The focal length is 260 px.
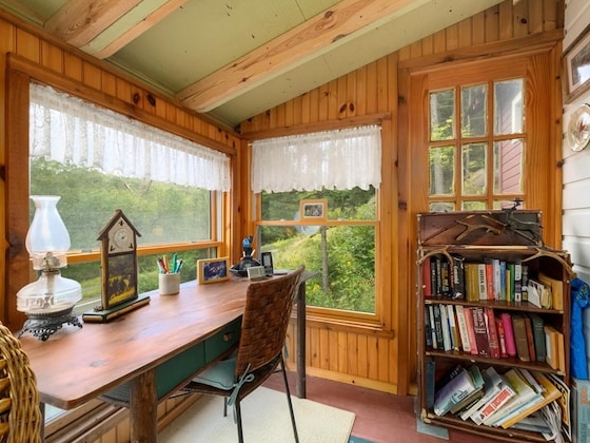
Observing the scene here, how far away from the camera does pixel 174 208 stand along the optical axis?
73.5 inches

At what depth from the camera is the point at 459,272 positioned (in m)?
1.52

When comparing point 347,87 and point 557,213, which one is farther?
point 347,87

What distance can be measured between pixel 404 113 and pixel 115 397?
84.3 inches

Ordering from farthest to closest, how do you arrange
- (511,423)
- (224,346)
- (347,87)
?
(347,87) → (511,423) → (224,346)

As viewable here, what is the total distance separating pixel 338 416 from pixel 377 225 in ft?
4.28

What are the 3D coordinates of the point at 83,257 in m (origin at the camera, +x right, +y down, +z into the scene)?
(-1.02, 0.18, 1.30)

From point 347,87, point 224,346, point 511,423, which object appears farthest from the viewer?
point 347,87

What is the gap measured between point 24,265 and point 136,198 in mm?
630

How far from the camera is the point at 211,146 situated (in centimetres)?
200

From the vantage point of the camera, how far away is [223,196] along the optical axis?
2276mm

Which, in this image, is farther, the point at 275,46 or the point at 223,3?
the point at 275,46

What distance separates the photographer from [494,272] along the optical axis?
1.47 metres

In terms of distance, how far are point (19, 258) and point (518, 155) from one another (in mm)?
2657

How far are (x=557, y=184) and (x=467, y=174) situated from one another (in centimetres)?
48

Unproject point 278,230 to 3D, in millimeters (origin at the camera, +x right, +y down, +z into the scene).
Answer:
(-140, 80, 2335)

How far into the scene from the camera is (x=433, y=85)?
5.92 ft

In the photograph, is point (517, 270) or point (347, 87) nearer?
point (517, 270)

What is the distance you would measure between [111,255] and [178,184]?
0.77 m

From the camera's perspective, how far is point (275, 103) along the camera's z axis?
218 centimetres

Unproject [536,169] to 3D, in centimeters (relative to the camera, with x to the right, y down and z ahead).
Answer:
(153, -33, 157)

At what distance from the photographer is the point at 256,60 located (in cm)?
157

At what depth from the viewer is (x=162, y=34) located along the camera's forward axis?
4.44 ft
